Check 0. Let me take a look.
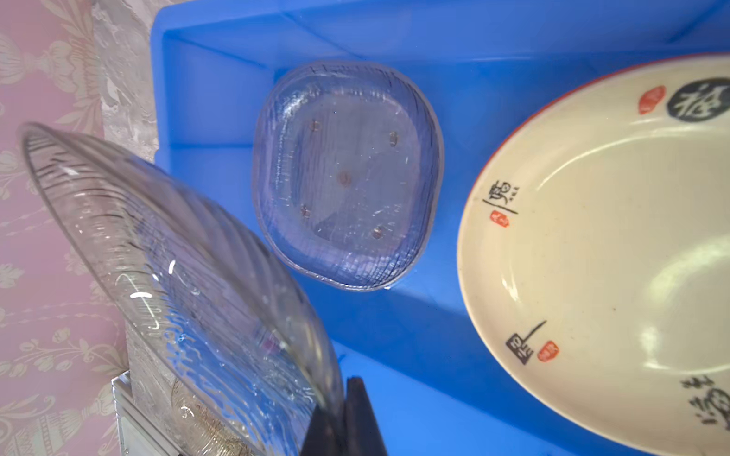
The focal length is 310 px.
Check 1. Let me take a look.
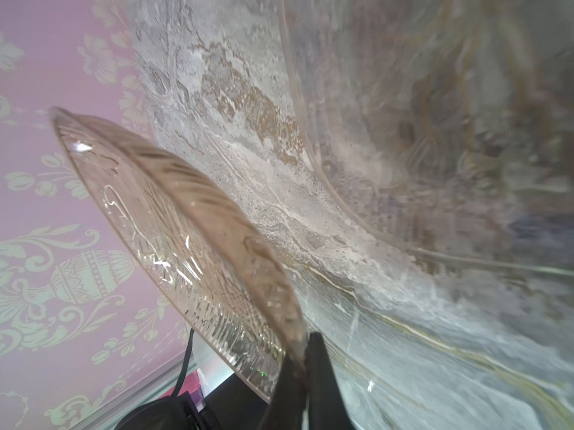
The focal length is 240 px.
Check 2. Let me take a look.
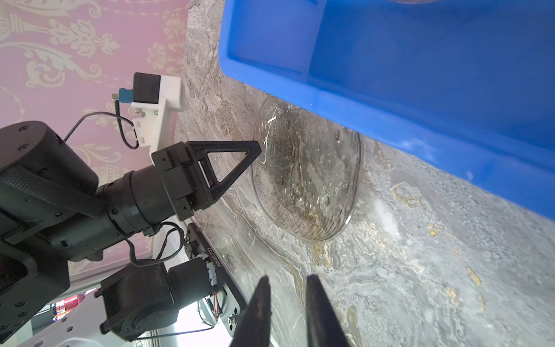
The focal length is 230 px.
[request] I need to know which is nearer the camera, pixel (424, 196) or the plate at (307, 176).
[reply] That's pixel (424, 196).
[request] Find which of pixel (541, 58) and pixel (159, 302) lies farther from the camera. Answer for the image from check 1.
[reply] My answer is pixel (159, 302).
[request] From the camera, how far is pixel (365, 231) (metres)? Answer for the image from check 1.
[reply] It's 0.123 meters away.
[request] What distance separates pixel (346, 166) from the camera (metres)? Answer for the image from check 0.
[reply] Roughly 0.231 meters from the viewpoint.
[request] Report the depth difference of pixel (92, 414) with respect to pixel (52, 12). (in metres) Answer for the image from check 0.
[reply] About 0.164 meters further away.
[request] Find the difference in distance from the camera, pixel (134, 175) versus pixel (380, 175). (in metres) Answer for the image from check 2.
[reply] Looks like 0.046 meters.
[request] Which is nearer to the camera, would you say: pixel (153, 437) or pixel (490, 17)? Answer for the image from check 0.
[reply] Pretty sure it's pixel (490, 17).
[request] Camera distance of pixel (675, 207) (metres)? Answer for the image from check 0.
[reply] Its depth is about 0.145 meters.
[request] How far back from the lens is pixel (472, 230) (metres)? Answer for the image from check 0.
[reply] 0.173 meters, roughly.
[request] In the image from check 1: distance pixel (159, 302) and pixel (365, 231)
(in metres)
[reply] About 0.485 meters, straight-line.
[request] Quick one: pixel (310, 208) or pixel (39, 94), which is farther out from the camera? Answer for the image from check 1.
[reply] The more distant is pixel (39, 94).
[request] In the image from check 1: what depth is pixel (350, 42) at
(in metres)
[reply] Close to 0.101 meters.
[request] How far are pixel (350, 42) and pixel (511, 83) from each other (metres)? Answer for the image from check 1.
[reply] Looks like 0.061 meters.
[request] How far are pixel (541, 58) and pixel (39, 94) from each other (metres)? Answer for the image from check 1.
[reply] I'd say 0.452 meters.
